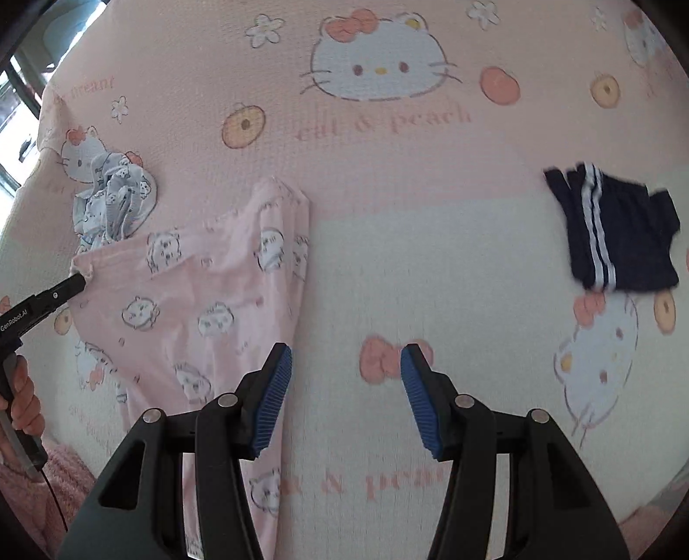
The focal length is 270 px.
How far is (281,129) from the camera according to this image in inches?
10.53

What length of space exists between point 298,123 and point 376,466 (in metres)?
0.348

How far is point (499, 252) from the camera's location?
9.05 inches

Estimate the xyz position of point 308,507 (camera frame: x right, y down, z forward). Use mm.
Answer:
(-31, 197, 168)

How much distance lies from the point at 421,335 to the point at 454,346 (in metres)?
0.031

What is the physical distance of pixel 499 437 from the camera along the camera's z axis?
0.061 metres

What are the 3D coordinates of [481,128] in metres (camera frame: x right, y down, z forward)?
(0.165, -0.183, 0.255)

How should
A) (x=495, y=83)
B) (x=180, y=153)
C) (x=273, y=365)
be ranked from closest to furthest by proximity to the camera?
(x=273, y=365), (x=495, y=83), (x=180, y=153)

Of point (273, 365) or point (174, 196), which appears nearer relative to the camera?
point (273, 365)

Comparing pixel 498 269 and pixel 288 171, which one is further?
pixel 288 171

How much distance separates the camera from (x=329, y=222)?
0.278 metres

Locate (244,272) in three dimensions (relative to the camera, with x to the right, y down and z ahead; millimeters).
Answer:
(-103, -8, 264)

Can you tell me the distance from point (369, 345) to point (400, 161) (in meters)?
0.201

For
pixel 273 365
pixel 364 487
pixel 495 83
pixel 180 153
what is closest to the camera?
pixel 273 365

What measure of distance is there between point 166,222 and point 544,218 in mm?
490

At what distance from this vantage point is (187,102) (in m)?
0.243

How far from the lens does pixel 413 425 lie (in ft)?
0.611

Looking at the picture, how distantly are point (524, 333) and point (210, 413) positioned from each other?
237 mm

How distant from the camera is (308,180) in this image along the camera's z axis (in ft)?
0.936

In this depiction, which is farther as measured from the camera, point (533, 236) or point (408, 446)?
point (533, 236)

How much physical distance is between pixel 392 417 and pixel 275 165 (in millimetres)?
285

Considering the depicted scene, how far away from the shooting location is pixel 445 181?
0.877 feet

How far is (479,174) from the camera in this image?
10.30 inches
